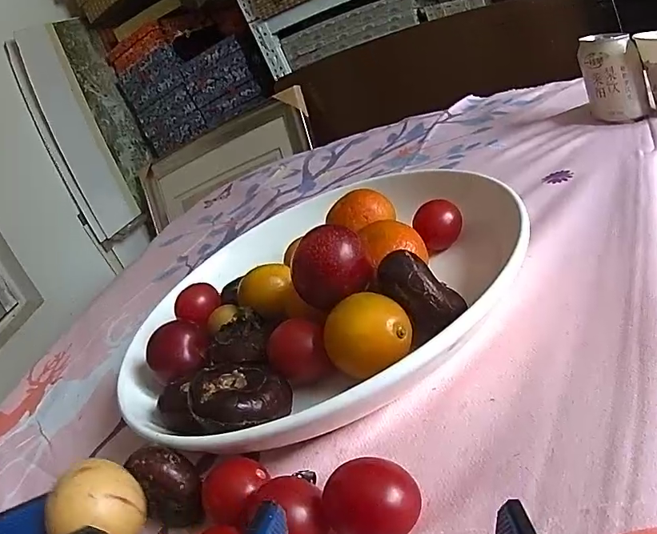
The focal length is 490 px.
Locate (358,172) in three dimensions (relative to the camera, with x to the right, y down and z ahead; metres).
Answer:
(0.034, -0.114, 0.583)

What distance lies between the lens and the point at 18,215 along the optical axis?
1.305 m

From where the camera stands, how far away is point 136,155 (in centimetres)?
170.5

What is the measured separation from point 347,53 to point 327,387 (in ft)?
4.126

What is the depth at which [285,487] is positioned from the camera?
158mm

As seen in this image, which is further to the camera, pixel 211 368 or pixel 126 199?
pixel 126 199

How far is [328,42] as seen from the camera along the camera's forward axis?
133.3 centimetres

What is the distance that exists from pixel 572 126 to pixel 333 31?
40.91 inches

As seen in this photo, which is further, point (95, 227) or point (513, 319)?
point (95, 227)

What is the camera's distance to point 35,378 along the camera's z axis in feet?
1.544

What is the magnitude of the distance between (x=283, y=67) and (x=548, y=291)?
4.417ft

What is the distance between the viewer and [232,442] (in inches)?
7.04

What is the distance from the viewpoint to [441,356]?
0.590 ft

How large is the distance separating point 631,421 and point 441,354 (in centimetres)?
7.5

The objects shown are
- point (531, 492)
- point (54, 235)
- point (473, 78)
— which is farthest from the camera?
point (54, 235)

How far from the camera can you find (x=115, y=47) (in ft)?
5.201

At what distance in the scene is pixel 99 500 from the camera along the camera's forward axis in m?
0.143

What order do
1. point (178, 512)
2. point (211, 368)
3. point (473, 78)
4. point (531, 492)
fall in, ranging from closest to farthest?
point (531, 492), point (178, 512), point (211, 368), point (473, 78)

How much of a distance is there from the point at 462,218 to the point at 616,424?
18.2 cm

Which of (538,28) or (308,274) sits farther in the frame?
(538,28)

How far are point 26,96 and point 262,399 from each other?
1639mm

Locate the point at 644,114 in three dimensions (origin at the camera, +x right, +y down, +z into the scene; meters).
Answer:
(0.305, -0.175, 0.410)

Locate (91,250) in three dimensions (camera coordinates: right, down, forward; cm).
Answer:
(-78.5, -9.1, 151.4)
